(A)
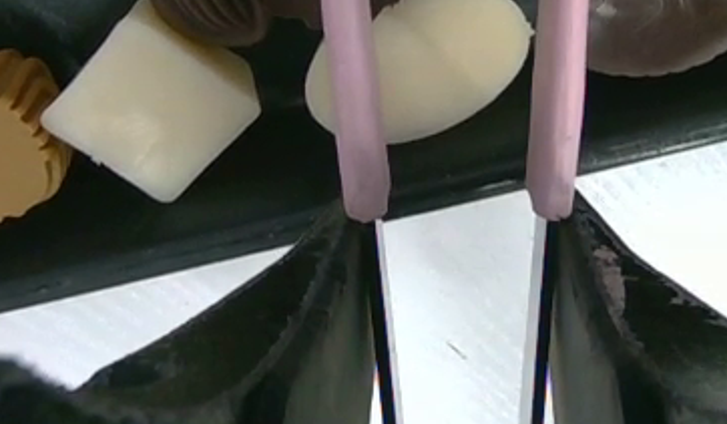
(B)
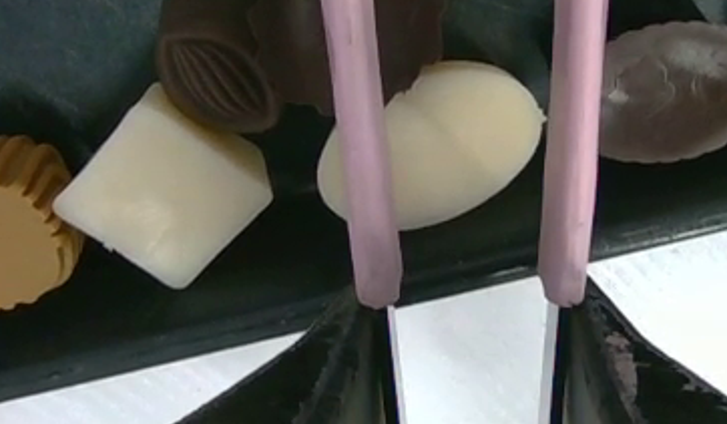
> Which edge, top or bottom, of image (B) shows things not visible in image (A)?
top
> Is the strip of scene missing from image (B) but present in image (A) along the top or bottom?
bottom
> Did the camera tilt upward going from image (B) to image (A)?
no
